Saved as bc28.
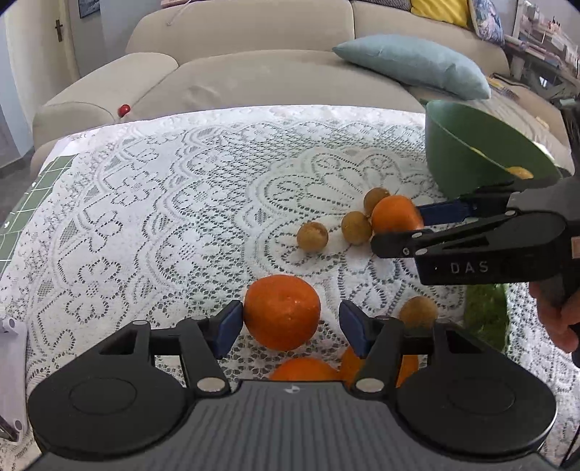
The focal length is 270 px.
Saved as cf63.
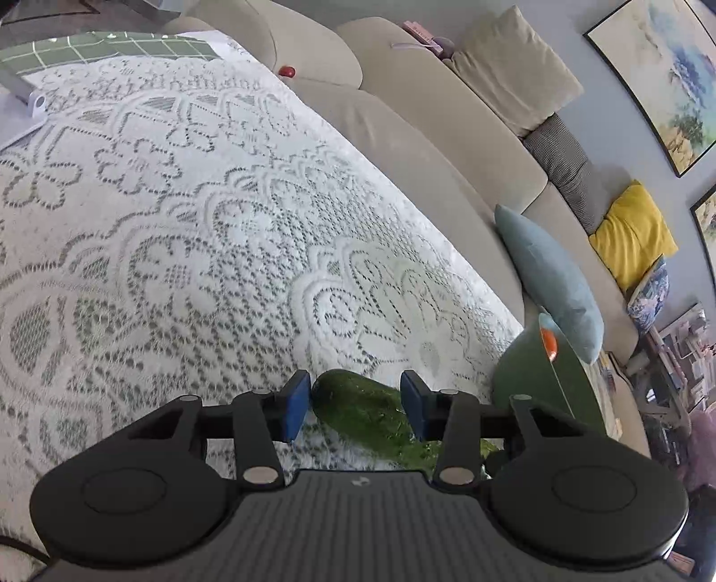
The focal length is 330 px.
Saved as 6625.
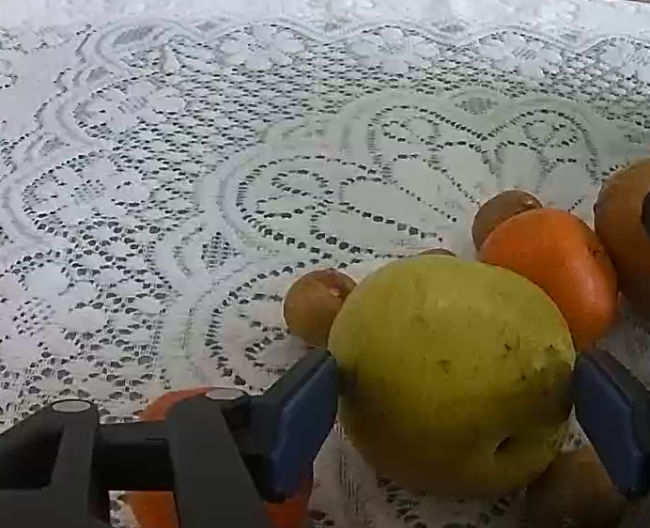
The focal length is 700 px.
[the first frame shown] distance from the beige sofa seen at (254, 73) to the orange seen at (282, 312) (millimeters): 632
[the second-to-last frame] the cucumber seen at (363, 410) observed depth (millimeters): 148
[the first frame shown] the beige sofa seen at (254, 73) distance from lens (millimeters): 567
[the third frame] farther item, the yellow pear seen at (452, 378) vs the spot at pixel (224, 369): spot at pixel (224, 369)
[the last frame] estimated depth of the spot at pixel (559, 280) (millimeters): 198
